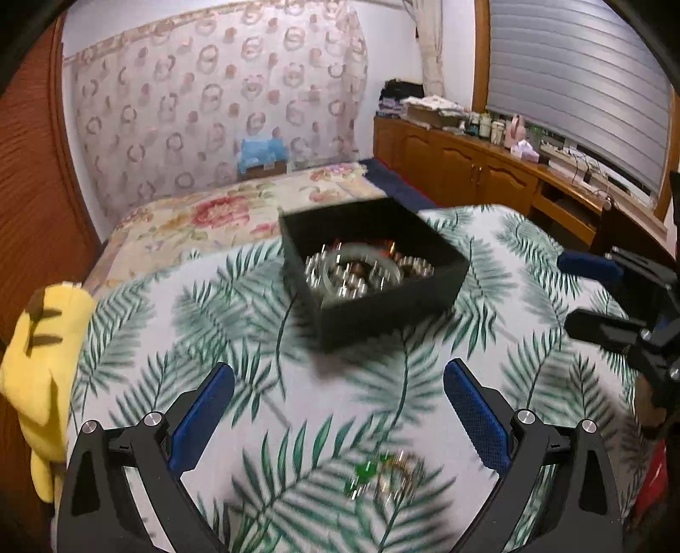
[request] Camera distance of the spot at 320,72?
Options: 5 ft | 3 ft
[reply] 5 ft
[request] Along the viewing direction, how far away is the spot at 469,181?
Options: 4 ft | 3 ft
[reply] 4 ft
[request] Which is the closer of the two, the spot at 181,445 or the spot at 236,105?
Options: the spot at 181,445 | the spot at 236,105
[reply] the spot at 181,445
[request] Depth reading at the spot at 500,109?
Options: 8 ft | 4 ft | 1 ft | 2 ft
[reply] 4 ft
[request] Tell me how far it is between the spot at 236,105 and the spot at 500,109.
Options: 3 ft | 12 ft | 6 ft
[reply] 6 ft
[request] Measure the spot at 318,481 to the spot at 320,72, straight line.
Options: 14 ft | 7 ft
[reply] 7 ft
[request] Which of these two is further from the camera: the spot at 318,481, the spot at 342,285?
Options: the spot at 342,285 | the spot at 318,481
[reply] the spot at 342,285
